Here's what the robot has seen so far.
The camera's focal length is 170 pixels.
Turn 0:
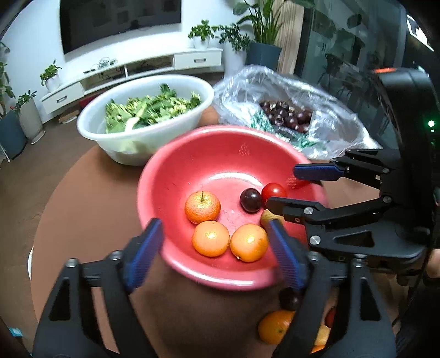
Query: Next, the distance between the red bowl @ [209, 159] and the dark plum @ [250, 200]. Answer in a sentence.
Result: It's about 0.079 meters.
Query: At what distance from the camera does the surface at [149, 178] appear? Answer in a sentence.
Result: I'd say 0.161 meters.
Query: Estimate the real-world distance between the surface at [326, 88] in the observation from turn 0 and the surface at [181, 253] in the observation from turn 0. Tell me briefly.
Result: Around 2.817 meters, point to point.
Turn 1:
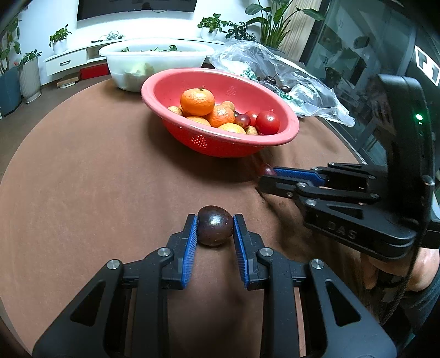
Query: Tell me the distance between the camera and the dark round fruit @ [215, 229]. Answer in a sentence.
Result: I'd estimate 0.107 meters.
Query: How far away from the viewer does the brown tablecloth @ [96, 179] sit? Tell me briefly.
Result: About 0.137 meters.
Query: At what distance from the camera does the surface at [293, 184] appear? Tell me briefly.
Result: 0.133 meters, roughly.
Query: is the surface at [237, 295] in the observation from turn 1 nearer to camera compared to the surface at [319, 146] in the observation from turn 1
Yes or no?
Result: yes
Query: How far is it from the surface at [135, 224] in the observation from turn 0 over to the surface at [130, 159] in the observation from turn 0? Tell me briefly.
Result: Looks like 0.093 meters.
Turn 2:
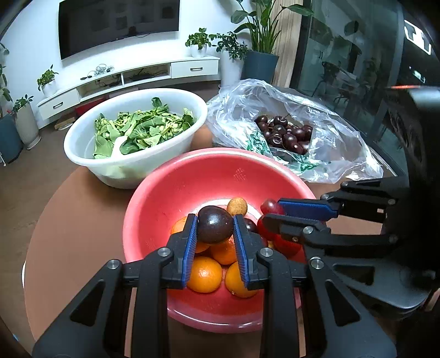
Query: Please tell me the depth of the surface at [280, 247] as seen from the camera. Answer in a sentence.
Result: It's about 0.146 meters away.
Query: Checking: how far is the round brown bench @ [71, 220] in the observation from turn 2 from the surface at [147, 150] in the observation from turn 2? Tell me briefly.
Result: Looks like 0.172 meters.
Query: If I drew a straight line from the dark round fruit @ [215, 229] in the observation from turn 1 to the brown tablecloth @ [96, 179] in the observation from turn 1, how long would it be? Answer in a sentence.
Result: It's about 0.124 meters.
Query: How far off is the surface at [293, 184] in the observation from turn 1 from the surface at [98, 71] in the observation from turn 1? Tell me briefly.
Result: About 2.086 meters, straight-line.
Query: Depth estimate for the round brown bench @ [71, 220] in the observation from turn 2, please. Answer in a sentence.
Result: That's 0.178 meters.
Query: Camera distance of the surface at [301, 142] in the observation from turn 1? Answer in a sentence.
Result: It's 0.267 meters away.
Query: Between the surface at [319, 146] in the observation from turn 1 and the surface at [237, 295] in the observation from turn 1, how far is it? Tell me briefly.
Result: Estimated: 0.296 meters.
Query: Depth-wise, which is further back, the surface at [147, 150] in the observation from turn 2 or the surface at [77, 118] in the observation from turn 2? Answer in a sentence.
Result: The surface at [77, 118] in the observation from turn 2 is the more distant one.
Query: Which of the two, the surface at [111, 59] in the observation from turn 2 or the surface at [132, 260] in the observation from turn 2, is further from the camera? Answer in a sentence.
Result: The surface at [111, 59] in the observation from turn 2 is the farther one.
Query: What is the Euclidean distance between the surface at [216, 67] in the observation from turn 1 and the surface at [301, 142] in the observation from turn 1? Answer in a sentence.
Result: They're about 0.211 meters apart.
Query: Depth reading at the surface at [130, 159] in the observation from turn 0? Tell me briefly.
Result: 0.219 meters.
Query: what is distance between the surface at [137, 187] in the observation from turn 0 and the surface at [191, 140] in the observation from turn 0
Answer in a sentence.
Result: I get 0.100 meters.
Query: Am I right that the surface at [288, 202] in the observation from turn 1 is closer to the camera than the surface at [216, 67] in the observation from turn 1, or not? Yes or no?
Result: yes
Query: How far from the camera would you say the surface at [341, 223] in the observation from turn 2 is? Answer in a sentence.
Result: It's roughly 0.202 meters from the lens.
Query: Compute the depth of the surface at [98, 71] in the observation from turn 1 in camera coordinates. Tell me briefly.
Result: About 1.259 meters.
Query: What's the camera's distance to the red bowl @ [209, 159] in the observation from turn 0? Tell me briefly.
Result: 0.227 meters or so.
